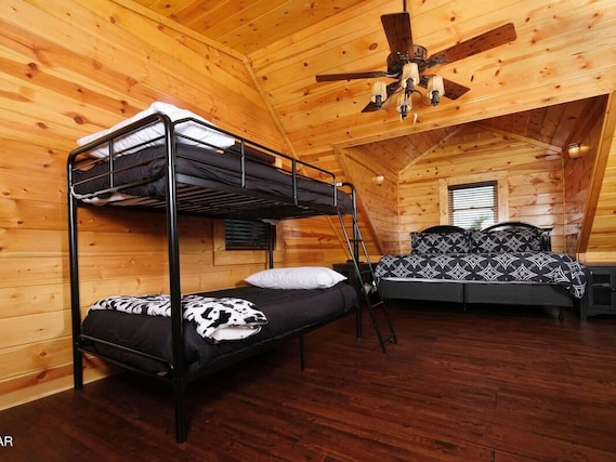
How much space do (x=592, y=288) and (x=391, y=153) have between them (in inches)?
109

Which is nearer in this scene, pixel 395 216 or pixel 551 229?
pixel 551 229

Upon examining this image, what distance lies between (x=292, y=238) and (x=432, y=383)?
227 cm

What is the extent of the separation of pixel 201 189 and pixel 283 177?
1.46 feet

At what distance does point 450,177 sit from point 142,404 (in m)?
5.03

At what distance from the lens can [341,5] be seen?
8.00ft

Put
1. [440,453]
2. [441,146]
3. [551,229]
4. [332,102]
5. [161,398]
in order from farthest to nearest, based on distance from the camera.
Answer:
[441,146]
[551,229]
[332,102]
[161,398]
[440,453]

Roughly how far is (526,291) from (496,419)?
237cm

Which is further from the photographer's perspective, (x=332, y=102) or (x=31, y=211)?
(x=332, y=102)

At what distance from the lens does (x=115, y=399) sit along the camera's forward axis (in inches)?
65.9

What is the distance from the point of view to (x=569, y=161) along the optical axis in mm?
4245

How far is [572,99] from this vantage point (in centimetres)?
250

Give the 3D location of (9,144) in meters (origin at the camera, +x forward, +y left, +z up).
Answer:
(1.66, 1.49, 0.43)

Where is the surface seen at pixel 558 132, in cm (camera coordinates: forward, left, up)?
(413, -312, 123)

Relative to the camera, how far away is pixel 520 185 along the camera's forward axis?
4.79 meters

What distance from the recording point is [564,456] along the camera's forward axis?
3.77ft

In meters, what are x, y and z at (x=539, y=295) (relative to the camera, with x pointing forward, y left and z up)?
(3.26, -2.28, -0.64)

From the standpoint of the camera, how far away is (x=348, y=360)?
7.15 ft

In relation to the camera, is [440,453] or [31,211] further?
[31,211]

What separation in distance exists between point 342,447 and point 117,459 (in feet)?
2.65

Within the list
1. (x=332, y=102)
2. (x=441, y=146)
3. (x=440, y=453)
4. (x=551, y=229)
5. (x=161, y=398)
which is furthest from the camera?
(x=441, y=146)

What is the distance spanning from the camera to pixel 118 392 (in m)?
1.77

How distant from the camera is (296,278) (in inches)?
95.1
